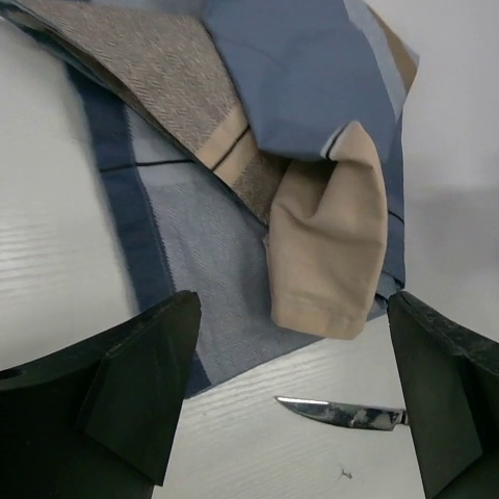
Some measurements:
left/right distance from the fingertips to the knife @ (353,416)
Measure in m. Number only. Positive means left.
-0.040
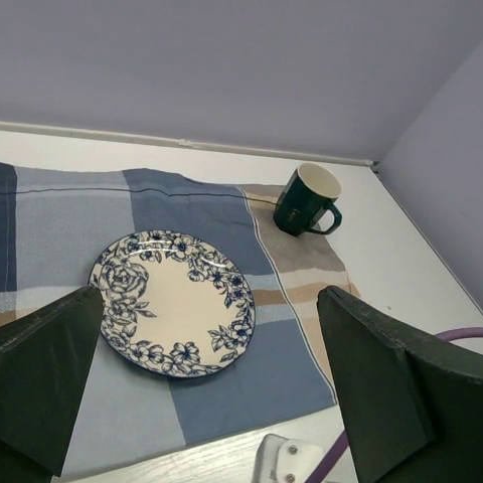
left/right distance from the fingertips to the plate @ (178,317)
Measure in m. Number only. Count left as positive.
0.052
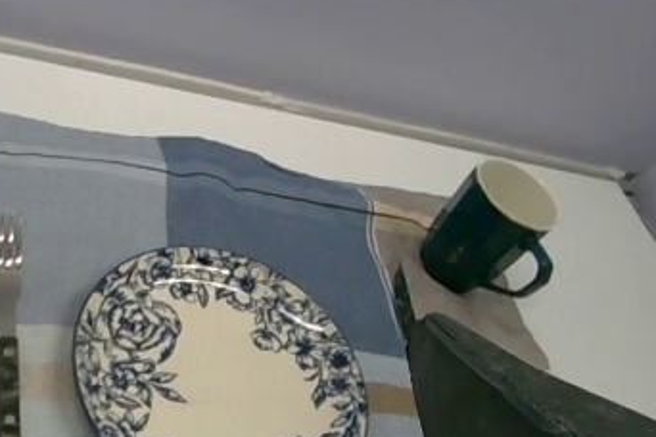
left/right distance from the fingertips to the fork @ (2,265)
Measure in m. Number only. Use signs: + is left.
0.152
